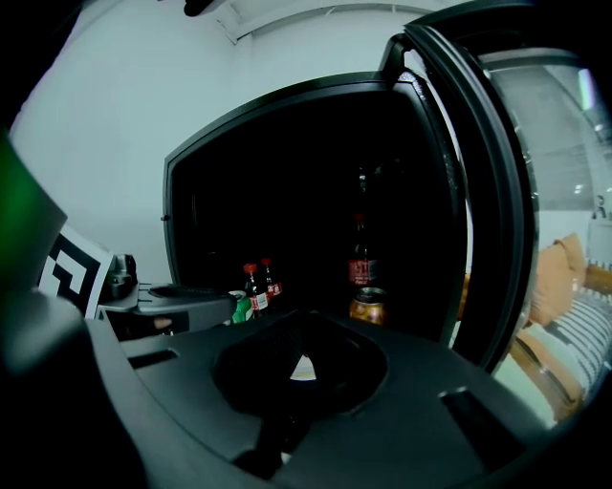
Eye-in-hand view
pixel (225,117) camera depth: 131 millimetres.
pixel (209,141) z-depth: 140 millimetres.
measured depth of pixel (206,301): 111 millimetres.
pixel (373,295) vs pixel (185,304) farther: Pixel (373,295).
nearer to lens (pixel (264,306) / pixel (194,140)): Pixel (194,140).
